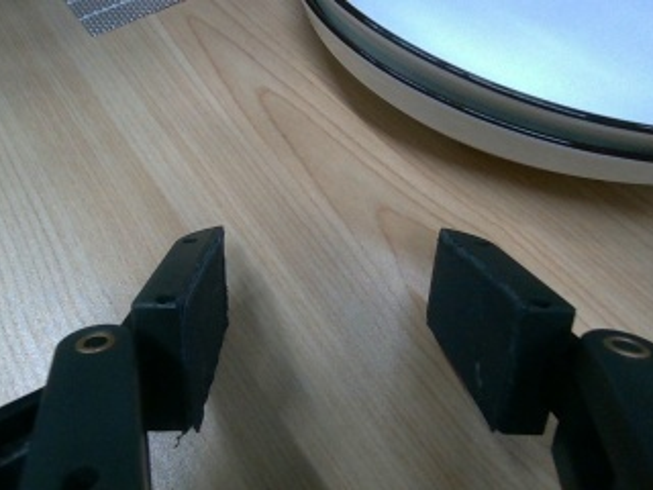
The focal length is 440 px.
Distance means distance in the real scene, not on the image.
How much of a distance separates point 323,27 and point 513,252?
0.257 ft

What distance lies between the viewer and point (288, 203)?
0.411ft

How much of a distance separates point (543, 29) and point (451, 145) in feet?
0.177

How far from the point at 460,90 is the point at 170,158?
0.270 feet

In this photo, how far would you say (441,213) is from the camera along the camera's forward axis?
0.127 metres

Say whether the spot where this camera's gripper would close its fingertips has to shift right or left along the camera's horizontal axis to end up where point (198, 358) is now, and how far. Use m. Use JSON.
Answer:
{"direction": "left", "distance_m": 0.019}

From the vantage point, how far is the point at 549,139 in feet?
0.325

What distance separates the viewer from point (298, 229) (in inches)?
4.77

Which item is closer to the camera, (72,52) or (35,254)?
(35,254)

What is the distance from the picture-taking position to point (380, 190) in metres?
0.130

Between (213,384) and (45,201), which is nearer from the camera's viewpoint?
(213,384)

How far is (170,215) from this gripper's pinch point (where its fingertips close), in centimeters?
4.5

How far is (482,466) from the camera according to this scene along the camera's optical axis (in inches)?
3.76

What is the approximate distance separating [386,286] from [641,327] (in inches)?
2.44

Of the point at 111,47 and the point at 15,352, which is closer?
the point at 15,352

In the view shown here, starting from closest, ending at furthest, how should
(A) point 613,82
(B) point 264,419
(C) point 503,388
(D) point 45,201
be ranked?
(C) point 503,388, (B) point 264,419, (D) point 45,201, (A) point 613,82

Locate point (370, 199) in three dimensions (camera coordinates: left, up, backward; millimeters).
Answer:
(-12, 13, -128)

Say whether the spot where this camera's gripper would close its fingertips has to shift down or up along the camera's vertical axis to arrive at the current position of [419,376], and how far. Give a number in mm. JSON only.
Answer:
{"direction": "down", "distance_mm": 22}

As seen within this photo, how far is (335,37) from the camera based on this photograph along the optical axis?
0.378ft

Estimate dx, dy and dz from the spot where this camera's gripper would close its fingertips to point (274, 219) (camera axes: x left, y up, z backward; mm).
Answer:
(13, 15, -9)

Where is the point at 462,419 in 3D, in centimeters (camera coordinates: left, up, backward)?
(-2.9, -3.8, -10.0)

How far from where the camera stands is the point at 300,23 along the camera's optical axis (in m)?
0.167

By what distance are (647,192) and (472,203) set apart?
0.052 metres

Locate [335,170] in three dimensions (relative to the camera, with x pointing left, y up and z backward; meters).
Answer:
(-0.002, 0.022, -0.132)

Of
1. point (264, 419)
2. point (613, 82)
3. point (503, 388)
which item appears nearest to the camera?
point (503, 388)

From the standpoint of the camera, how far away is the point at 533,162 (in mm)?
111

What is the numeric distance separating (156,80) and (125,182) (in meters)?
0.044
